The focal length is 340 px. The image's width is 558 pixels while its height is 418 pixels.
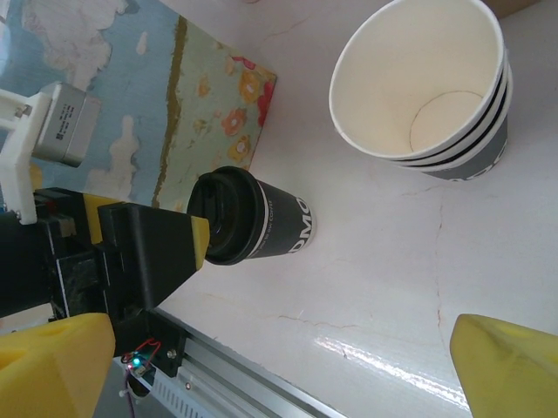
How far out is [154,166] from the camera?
0.343m

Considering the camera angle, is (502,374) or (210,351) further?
(210,351)

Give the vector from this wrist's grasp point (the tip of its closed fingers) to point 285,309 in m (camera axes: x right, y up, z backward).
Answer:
(0.008, -0.079, -0.290)

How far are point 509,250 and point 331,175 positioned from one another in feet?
0.573

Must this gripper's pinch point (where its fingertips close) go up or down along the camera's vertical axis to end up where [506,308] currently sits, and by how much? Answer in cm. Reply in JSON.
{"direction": "down", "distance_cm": 4.1}

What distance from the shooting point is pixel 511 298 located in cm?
25.4

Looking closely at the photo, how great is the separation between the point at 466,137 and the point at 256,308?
12.34 inches

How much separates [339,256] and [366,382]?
4.71 inches

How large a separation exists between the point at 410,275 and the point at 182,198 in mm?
248

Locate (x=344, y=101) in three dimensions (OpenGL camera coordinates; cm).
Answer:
(4.1, 6.5, -20.7)

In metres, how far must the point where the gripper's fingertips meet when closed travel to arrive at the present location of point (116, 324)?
0.124

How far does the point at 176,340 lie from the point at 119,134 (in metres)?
0.311

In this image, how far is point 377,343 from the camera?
12.37 inches

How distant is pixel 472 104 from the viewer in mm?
247

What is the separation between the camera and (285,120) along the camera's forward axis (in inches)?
16.45

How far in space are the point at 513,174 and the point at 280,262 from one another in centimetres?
24.1

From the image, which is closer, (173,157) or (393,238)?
(393,238)

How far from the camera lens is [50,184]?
28.3cm

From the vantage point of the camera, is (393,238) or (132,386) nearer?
(393,238)

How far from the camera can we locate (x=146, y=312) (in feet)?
1.747

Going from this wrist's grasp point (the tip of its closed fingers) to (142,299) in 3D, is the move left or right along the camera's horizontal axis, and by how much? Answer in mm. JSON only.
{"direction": "left", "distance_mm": 76}

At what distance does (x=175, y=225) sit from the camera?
19.8cm

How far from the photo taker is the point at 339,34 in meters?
0.382

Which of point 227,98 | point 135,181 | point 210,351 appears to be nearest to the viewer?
point 135,181

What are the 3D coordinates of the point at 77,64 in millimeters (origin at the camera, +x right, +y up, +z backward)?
(-160, 116, -272)

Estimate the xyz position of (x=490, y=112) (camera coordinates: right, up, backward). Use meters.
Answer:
(0.102, 0.046, -0.162)

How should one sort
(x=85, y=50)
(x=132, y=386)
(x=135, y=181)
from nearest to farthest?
(x=85, y=50)
(x=135, y=181)
(x=132, y=386)
